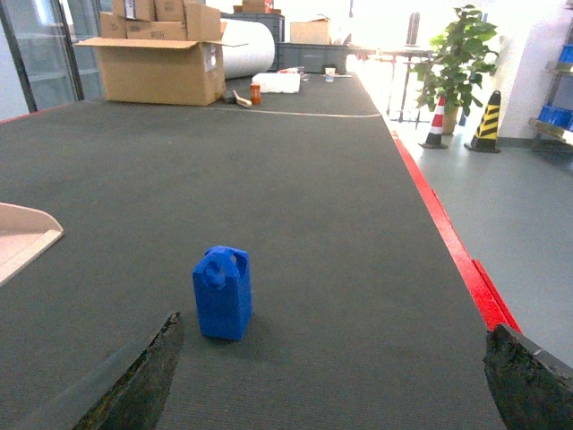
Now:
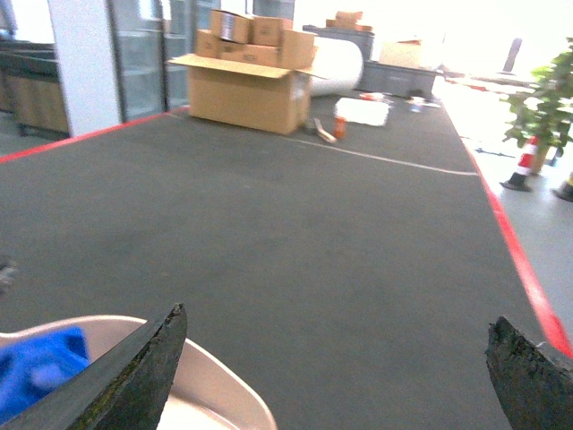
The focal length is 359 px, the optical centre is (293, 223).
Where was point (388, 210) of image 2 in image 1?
[300, 145]
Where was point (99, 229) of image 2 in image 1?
[24, 183]
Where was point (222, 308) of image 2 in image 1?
[151, 216]
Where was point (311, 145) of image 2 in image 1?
[229, 110]
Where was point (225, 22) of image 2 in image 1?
[127, 2]
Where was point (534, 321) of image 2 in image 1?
[417, 194]
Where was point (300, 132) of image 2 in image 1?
[219, 102]
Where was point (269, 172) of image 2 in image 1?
[189, 131]
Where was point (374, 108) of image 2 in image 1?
[288, 78]
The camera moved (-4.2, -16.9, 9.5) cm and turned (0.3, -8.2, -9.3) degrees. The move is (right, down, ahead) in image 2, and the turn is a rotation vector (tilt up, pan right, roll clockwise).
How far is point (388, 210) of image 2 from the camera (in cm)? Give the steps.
Match in image 1: (300, 145)
Lens distortion: small
Without the rotation = (300, 145) rotated by (-0.3, 8.2, 9.3) degrees = (364, 152)
Parallax in y = 152 - 210 = -58 px
Pixels from centre = 152 - 223 = -71 px
Depth = (focal length · move down - pixels from centre · move ahead) / parallax = (359 · (-16.9) - (-71) · 9.5) / (-58) = (-6067.1 - (-674.5)) / (-58) = -5392.6 / (-58) = 93.0 cm
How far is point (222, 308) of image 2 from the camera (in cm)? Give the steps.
Match in image 1: (151, 216)
Lens distortion: small
Without the rotation = (151, 216) rotated by (-0.3, 8.2, 9.3) degrees = (210, 200)
Parallax in y = 200 - 308 = -108 px
Pixels from centre = 200 - 223 = -23 px
Depth = (focal length · move down - pixels from centre · move ahead) / parallax = (359 · (-16.9) - (-23) · 9.5) / (-108) = (-6067.1 - (-218.5)) / (-108) = -5848.6 / (-108) = 54.2 cm
